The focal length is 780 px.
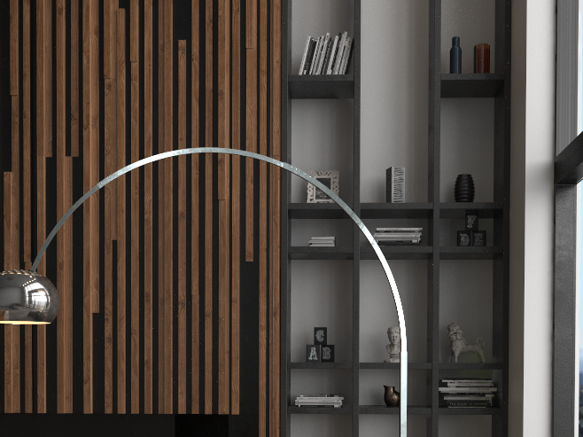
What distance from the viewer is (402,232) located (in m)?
5.11

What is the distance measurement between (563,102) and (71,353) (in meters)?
3.32

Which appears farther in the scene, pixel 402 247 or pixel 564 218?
pixel 402 247

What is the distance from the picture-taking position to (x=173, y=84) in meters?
5.15

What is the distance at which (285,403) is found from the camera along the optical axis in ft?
16.0

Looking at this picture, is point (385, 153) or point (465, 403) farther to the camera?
point (385, 153)

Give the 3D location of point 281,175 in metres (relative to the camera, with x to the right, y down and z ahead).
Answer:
(-0.06, -0.26, 5.14)

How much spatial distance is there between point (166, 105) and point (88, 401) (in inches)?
75.1

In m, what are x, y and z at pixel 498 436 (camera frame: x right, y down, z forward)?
(1.35, 1.40, 4.84)

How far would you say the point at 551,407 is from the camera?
4.35 meters

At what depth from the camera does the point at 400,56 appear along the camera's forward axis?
5.59m

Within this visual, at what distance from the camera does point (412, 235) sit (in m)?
5.07

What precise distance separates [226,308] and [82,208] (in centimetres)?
110

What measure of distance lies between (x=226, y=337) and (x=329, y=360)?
2.37 feet

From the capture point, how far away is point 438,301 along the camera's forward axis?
16.2 ft

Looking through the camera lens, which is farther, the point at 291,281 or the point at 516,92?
the point at 291,281

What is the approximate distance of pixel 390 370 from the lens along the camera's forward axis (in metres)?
5.20

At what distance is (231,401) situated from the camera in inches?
187

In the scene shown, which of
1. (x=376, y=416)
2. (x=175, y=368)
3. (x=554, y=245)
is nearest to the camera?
(x=554, y=245)

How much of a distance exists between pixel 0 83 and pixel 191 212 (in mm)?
1457

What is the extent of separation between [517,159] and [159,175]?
7.24 feet

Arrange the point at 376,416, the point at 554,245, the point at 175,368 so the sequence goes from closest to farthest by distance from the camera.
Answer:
the point at 554,245, the point at 175,368, the point at 376,416

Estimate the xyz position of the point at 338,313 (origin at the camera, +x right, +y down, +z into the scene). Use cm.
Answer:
(32, 64, 529)
